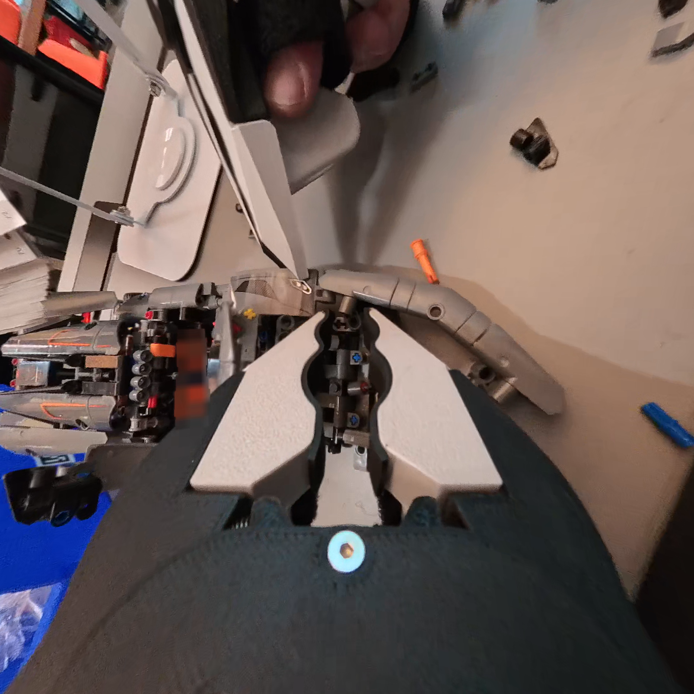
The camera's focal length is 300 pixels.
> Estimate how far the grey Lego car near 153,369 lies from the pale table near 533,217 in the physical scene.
~8.5 inches
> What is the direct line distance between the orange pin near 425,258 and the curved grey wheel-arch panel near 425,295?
~1.5 inches
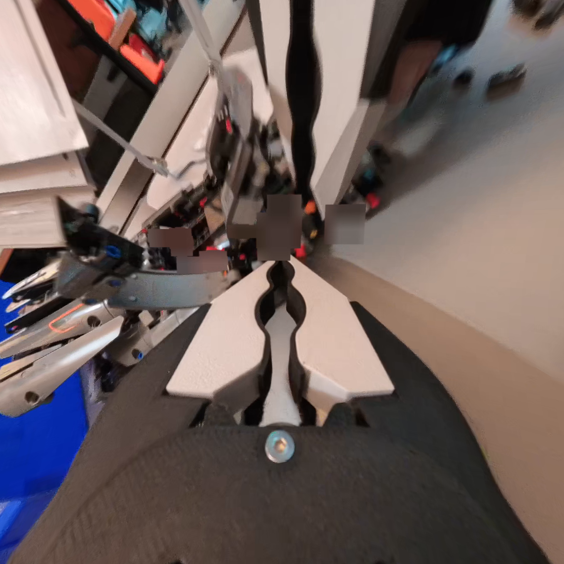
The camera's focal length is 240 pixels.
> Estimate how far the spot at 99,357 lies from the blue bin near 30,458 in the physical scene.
~4.6 inches
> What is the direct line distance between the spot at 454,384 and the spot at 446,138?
~5.4 inches
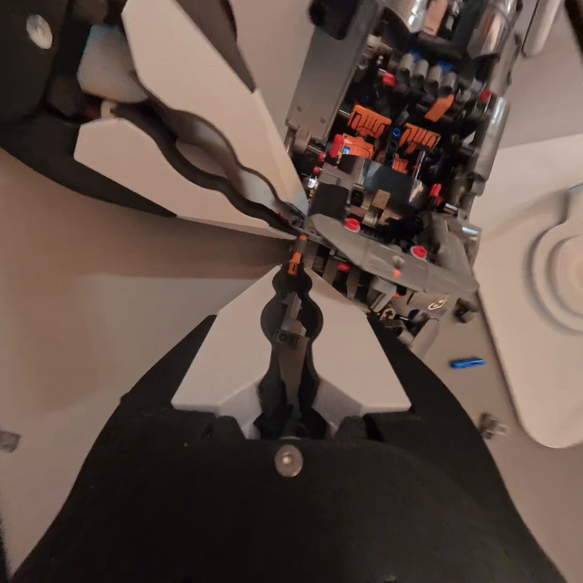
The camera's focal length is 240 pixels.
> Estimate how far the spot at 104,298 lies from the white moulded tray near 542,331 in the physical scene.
~12.3 inches
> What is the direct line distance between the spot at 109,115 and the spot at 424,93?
~6.0 inches
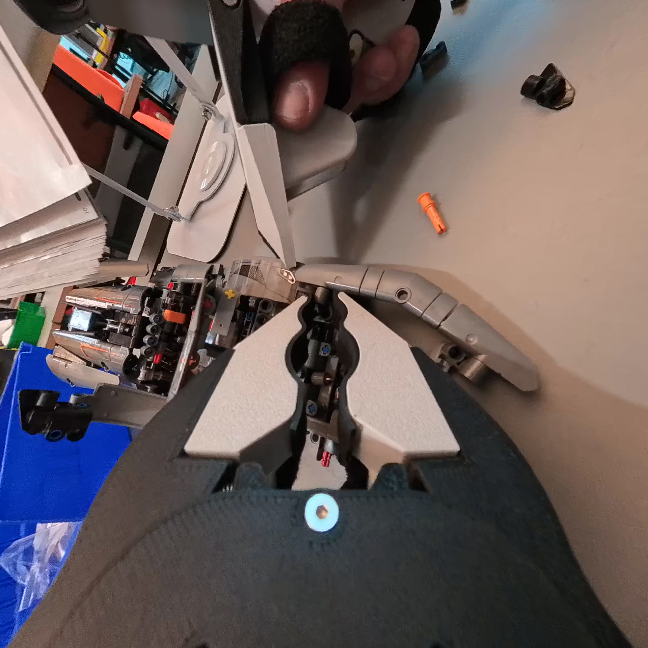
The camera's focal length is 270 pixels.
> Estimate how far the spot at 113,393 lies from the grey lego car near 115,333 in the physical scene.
~2.7 inches
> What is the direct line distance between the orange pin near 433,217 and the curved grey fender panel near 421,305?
~2.2 inches
